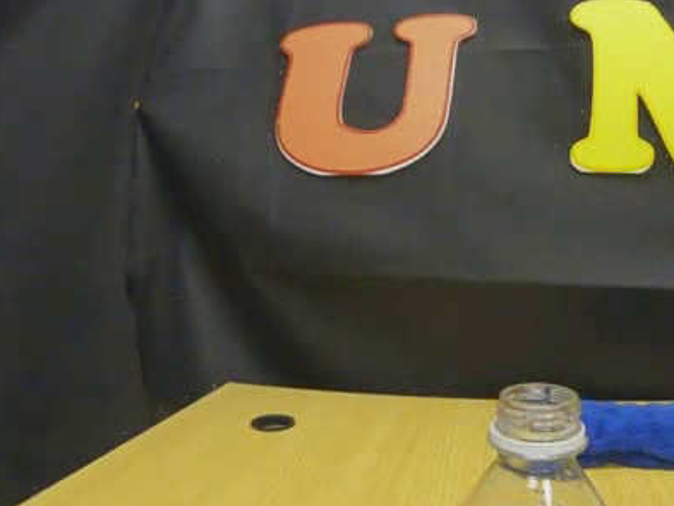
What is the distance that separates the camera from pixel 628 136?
0.602 m

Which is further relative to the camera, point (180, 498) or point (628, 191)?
point (628, 191)

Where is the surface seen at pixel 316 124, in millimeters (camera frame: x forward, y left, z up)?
(765, 37, 205)

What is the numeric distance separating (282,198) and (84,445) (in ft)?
1.662

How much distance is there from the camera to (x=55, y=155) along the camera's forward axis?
0.731 meters

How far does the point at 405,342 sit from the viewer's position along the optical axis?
2.321 ft

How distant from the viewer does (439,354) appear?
0.691m

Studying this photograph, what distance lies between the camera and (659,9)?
23.10 inches

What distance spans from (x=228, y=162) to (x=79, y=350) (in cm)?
37.9

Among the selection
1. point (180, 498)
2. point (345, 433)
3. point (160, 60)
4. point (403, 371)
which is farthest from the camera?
point (160, 60)

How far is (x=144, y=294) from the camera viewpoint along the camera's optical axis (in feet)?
2.713

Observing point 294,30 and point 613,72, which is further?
point 294,30

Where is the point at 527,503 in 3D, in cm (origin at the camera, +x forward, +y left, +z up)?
(13.1, -5.0, -8.0)

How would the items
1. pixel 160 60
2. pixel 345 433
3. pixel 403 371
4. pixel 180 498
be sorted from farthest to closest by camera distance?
pixel 160 60 > pixel 403 371 > pixel 345 433 > pixel 180 498

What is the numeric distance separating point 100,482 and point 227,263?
419 mm

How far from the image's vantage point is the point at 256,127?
796 mm

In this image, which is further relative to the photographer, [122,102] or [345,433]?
[122,102]

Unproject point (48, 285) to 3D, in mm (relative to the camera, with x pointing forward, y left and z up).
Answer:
(719, 425, -37)

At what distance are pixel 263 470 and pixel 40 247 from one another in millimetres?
489

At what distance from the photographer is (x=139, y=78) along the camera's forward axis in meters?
0.843

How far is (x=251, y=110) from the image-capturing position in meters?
0.801

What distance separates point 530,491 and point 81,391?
0.768 m

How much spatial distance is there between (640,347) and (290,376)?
487 mm
